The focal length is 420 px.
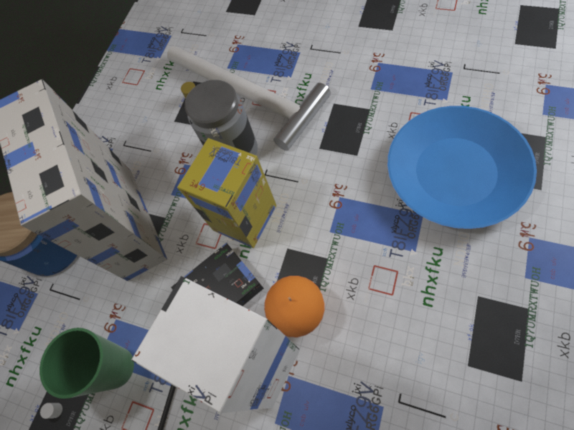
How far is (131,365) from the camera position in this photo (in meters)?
0.513

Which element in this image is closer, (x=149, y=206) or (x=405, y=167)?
(x=405, y=167)

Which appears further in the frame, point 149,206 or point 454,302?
point 149,206

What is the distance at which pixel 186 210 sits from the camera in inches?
23.49

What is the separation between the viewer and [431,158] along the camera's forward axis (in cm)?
56.9

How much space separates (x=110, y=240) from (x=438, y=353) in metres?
0.387

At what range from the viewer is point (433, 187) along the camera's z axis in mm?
553

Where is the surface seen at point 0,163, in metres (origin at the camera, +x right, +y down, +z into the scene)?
(-1.017, -0.185, 1.506)

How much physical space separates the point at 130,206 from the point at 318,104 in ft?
0.969

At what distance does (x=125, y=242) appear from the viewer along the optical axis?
48.9 centimetres

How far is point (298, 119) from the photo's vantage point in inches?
23.59

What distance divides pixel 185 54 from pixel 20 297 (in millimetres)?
434

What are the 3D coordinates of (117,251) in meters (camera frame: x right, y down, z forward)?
(-0.198, 0.042, 0.495)

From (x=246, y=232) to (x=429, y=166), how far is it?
25.9 cm

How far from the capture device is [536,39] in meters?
0.627

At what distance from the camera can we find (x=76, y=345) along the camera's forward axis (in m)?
0.481

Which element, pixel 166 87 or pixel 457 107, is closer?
pixel 457 107
